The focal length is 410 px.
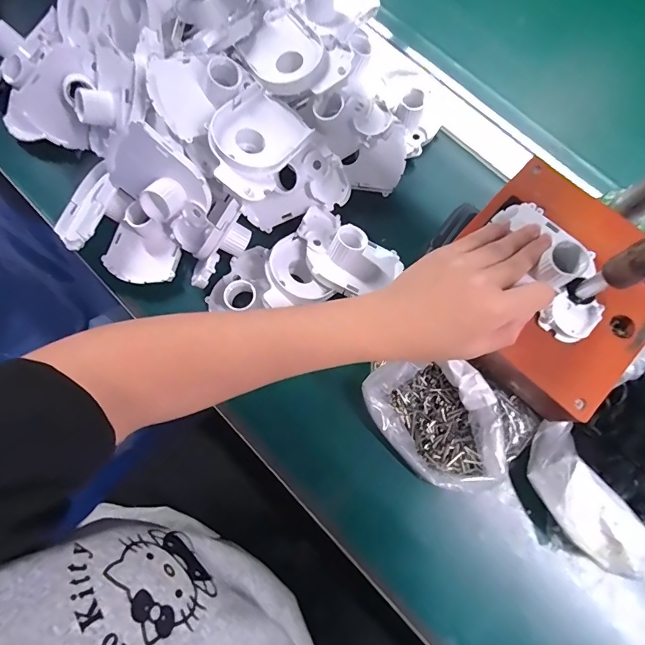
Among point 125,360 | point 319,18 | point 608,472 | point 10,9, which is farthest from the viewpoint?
point 10,9

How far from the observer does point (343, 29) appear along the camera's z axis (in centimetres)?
36.9

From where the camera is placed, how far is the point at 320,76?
33.8 cm

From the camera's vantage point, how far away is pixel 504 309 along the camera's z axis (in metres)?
0.256

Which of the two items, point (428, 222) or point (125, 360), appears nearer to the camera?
point (125, 360)

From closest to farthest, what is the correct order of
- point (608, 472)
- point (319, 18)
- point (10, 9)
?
point (608, 472) < point (319, 18) < point (10, 9)

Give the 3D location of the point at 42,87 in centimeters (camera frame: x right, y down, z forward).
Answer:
(-25.2, -21.1, 37.0)

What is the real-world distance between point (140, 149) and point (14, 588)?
0.298 meters

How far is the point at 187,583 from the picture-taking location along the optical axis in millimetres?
243

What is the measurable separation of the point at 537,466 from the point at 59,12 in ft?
1.884

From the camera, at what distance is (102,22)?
0.361 metres

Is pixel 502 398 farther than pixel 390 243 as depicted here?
No

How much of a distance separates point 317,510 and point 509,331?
0.213m

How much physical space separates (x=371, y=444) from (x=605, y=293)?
0.215 m

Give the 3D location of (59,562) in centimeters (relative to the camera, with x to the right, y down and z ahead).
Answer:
(-13.3, 12.1, 20.8)

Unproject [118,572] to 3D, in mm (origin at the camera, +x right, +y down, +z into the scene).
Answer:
(-110, 134, 221)

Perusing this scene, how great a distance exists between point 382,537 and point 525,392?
0.551 ft

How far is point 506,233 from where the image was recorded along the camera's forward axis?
0.305 m

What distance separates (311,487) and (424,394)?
12.5 cm

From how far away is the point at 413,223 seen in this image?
0.401 meters

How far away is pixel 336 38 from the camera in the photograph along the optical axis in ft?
1.209

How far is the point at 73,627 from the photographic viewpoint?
19.1cm

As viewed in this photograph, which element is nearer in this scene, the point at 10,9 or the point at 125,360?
the point at 125,360
